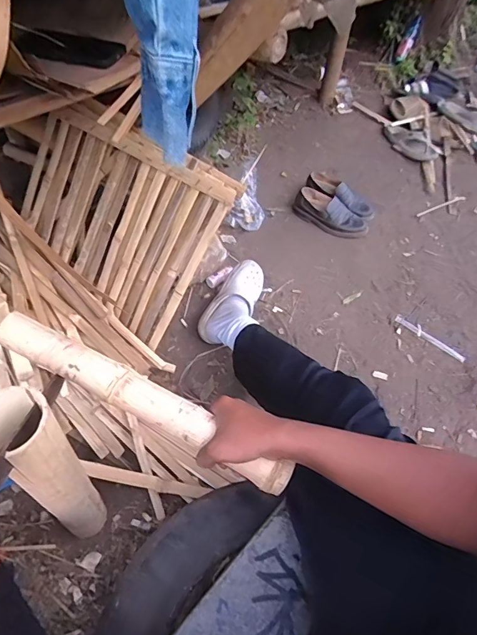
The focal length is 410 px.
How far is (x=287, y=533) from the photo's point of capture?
0.583 metres

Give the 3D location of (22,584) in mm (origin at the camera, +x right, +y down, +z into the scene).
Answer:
(-398, 490, 730)

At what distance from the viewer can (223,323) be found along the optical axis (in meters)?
1.037

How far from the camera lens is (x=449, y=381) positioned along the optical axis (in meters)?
1.138

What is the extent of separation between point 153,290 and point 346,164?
3.485ft

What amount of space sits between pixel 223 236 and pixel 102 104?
553mm

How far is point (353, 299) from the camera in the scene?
125.3 cm

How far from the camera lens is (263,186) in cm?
153.8

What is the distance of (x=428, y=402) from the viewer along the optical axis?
108.6 cm

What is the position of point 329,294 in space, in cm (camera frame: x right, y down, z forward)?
(27.7, -7.0, 125.7)

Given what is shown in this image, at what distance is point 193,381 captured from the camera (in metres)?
1.028

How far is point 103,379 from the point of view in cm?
50.5

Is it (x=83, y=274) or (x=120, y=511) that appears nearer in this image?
(x=120, y=511)

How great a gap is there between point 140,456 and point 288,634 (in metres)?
0.474

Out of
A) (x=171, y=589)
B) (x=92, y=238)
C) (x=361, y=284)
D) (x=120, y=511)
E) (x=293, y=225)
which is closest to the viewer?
(x=171, y=589)

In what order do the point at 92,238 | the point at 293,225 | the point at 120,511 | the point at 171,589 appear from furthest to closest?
the point at 293,225, the point at 92,238, the point at 120,511, the point at 171,589

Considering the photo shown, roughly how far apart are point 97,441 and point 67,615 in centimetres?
31.4

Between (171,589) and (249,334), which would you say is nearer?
(171,589)

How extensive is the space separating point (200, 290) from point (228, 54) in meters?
0.616

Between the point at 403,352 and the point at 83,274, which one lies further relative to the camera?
the point at 403,352

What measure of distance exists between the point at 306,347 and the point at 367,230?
1.741 ft

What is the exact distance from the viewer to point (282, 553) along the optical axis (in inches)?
22.35

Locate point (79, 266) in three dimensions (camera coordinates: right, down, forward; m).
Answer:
(-0.395, -0.127, 0.995)
